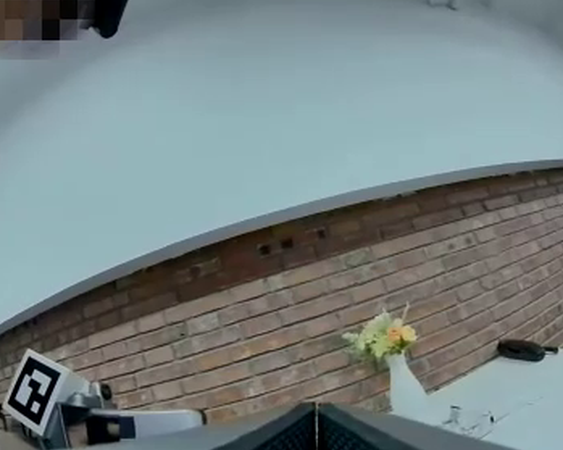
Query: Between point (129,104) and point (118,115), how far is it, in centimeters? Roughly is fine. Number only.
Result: 6
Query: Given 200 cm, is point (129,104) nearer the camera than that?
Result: Yes
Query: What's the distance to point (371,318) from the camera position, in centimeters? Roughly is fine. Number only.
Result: 67
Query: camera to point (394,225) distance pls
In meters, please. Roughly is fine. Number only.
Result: 0.78
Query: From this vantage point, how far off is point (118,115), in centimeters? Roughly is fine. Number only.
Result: 87
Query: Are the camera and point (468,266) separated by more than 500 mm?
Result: Yes
